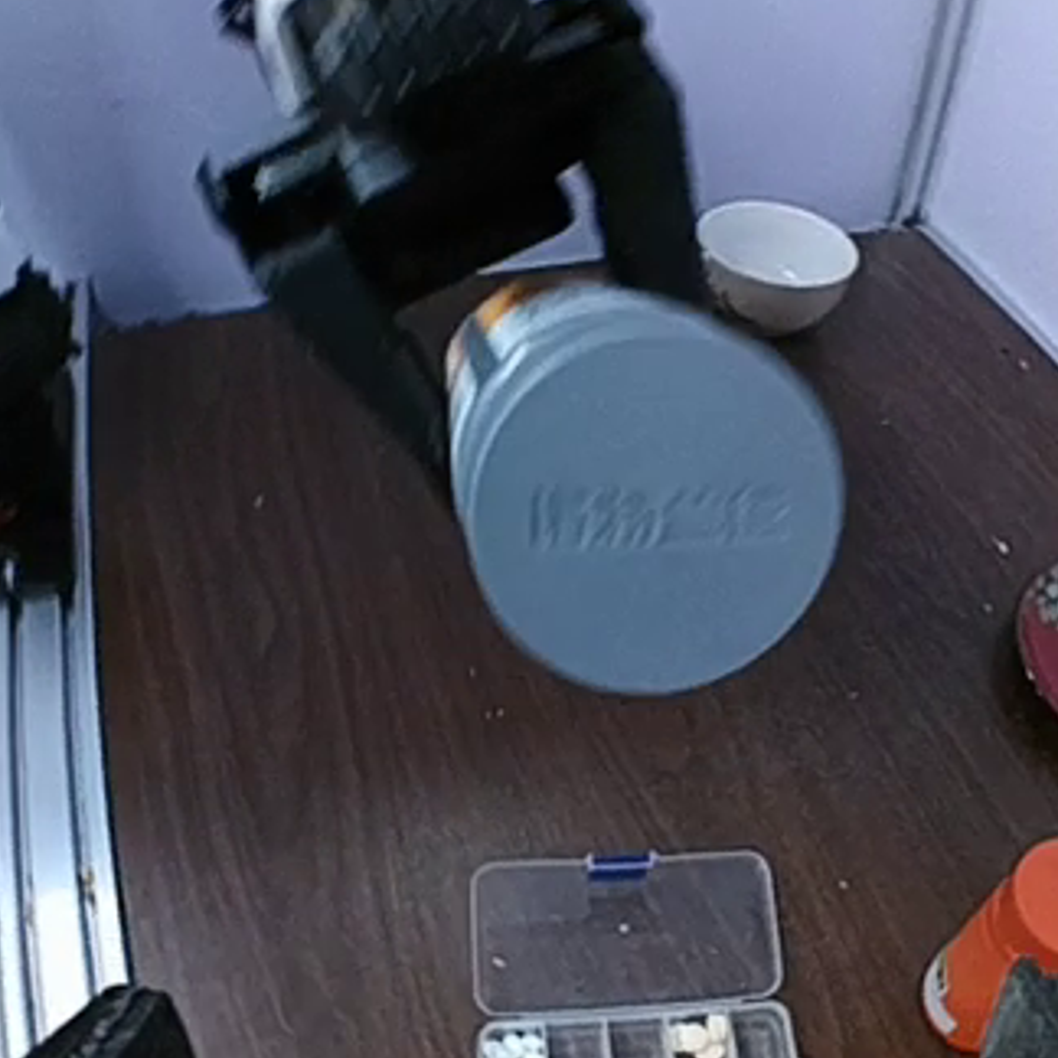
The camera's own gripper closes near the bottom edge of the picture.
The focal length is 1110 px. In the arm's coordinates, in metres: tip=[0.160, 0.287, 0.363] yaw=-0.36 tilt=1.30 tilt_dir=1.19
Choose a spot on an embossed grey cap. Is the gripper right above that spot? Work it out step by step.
Embossed grey cap: pixel (644, 462)
Where the gripper would land: below the image
Error right in the image ≈ 0.007 m
Error up in the image ≈ 0.076 m
Image right, in the arm's axes = (cos(yaw), sin(yaw)) = (cos(-0.36), sin(-0.36)) = (0.936, -0.352)
Image up, in the arm's axes = (-sin(yaw), cos(yaw)) = (0.352, 0.936)
Move = error right · image right + error up · image up = 0.007 · (0.936, -0.352) + 0.076 · (0.352, 0.936) = (0.033, 0.069) m
Goal = tip + move = (0.160, 0.287) + (0.033, 0.069) = (0.193, 0.356) m
Length of the move = √(0.033² + 0.069²) = 0.076 m
Lined up (within 0.02 m)? 0.076 ≥ 0.02, so no
